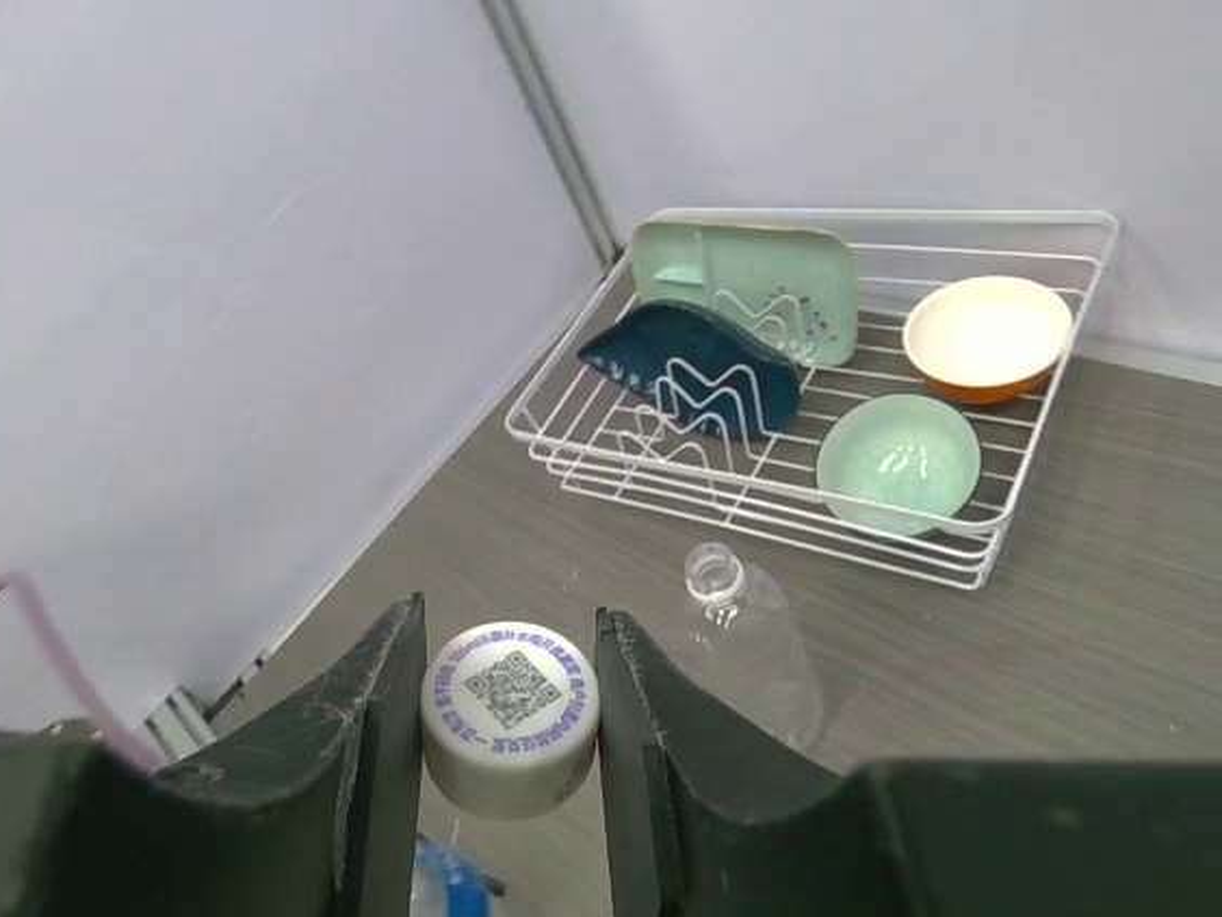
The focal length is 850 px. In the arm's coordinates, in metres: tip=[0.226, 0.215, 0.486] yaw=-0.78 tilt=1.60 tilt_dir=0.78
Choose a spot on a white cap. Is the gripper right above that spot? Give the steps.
White cap: pixel (512, 699)
Going straight down, the gripper lands: below the picture
Gap right in the picture ≈ 0.004 m
Gap up in the picture ≈ -0.020 m, after correcting for the viewing angle (in raw pixels, the point is above the landing spot)
Picture right, in the arm's axes = (cos(yaw), sin(yaw)) = (cos(-0.78), sin(-0.78)) = (0.711, -0.703)
Picture up, in the arm's axes = (-sin(yaw), cos(yaw)) = (0.703, 0.711)
Move = gap right × picture right + gap up × picture up = 0.004 × (0.711, -0.703) + (-0.020) × (0.703, 0.711) = (-0.011, -0.017) m
New position = tip + move = (0.226, 0.215) + (-0.011, -0.017) = (0.215, 0.198) m
Length of the move = √((-0.011)² + (-0.017)²) = 0.02025 m
Lined up (within 0.02 m)? 0.02025 ≥ 0.02, so no
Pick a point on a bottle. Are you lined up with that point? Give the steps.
Bottle: pixel (748, 655)
Going straight down, the gripper lands: below the picture
Gap right in the picture ≈ -0.005 m
Gap up in the picture ≈ 0.183 m
Picture right, in the arm's axes = (cos(yaw), sin(yaw)) = (cos(-0.78), sin(-0.78)) = (0.711, -0.703)
Picture up, in the arm's axes = (-sin(yaw), cos(yaw)) = (0.703, 0.711)
Move = gap right × picture right + gap up × picture up = -0.005 × (0.711, -0.703) + 0.183 × (0.703, 0.711) = (0.125, 0.134) m
New position = tip + move = (0.226, 0.215) + (0.125, 0.134) = (0.351, 0.349) m
Length of the move = √(0.125² + 0.134²) = 0.183 m
Lined up (within 0.02 m)? 0.183 ≥ 0.02, so no
